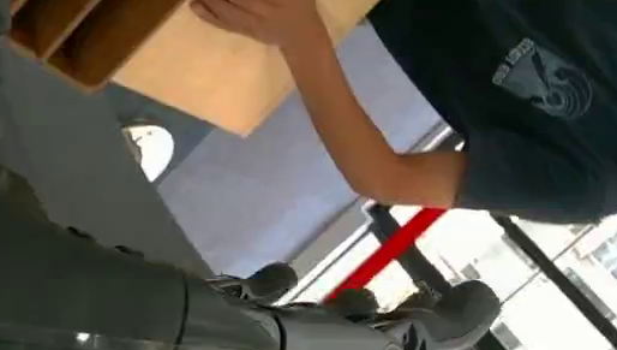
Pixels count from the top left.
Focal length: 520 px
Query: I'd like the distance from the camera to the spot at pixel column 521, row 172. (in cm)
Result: 60.3
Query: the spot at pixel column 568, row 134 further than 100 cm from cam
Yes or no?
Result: No.
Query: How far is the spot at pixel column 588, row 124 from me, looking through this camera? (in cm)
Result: 59.1
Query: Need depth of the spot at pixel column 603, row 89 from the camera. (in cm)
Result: 59.3
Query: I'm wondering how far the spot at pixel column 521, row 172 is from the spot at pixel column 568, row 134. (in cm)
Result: 7.0
